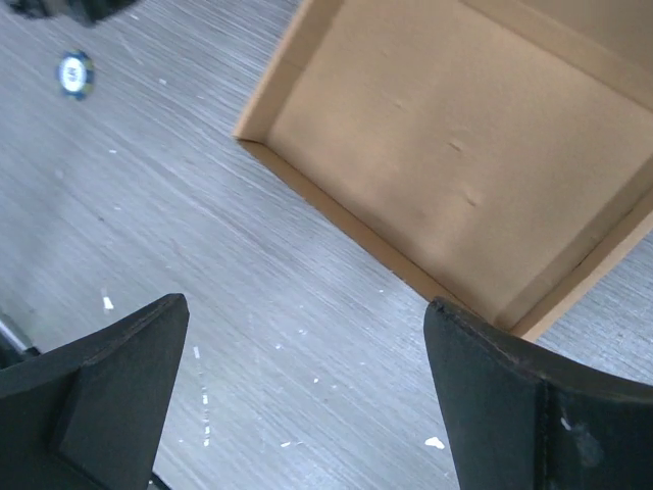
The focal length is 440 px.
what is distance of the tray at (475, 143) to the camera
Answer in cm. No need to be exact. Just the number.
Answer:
24
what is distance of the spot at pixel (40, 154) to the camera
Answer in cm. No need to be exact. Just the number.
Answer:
38
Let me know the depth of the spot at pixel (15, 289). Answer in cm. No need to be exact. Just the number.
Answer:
42
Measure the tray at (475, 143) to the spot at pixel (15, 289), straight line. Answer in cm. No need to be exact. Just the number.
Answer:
44
